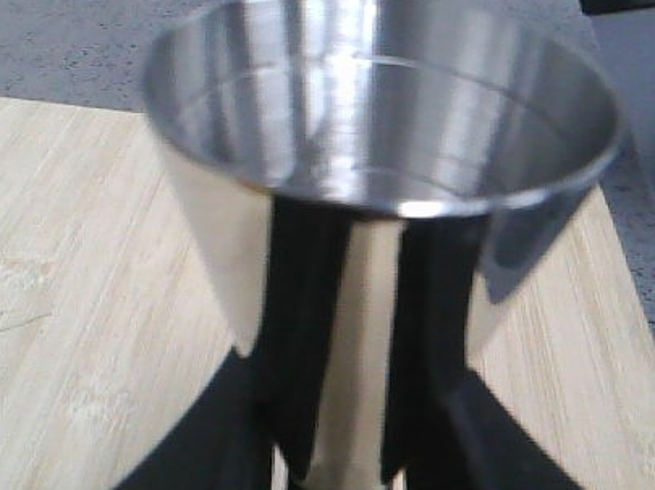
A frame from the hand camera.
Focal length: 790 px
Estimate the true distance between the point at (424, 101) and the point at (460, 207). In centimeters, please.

3.8 cm

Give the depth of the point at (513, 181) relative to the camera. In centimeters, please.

9.2 cm

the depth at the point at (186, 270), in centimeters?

27.7 cm

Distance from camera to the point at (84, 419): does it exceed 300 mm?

No

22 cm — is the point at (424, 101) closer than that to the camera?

Yes

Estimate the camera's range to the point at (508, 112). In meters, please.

0.093 m

